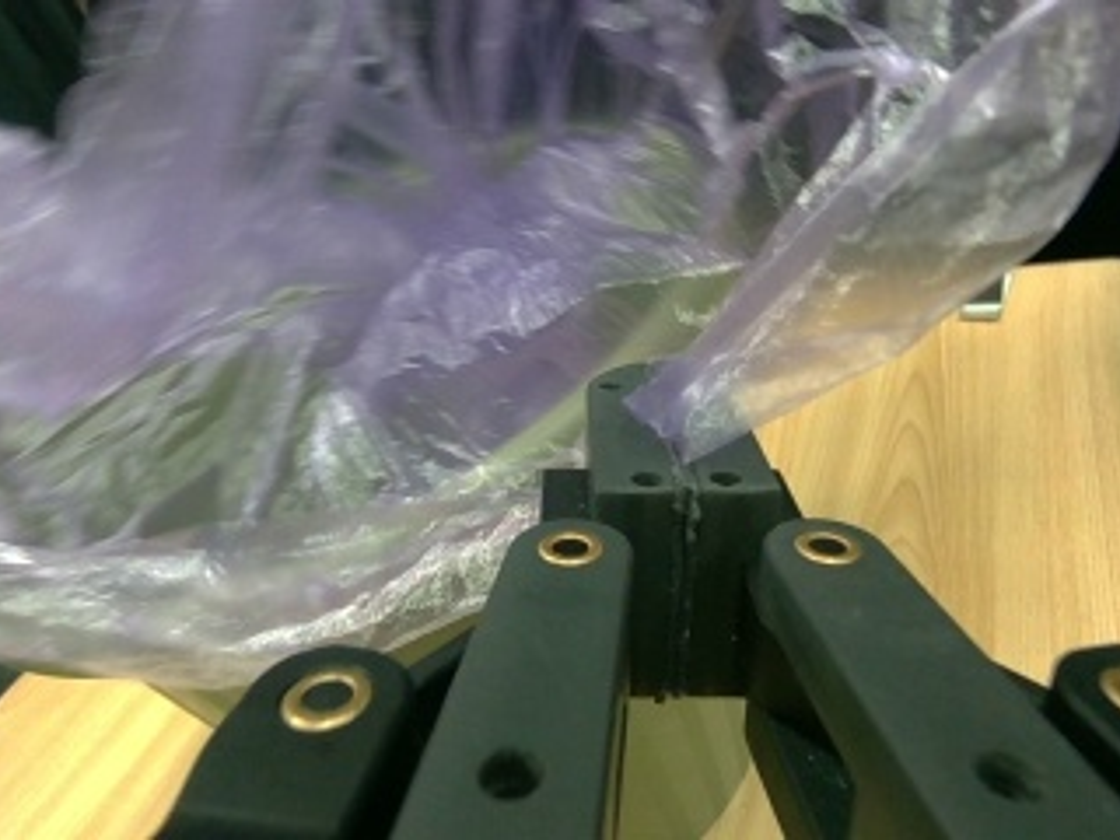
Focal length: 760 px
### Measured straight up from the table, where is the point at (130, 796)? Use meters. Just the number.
0.000

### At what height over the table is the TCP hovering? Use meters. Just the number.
0.205

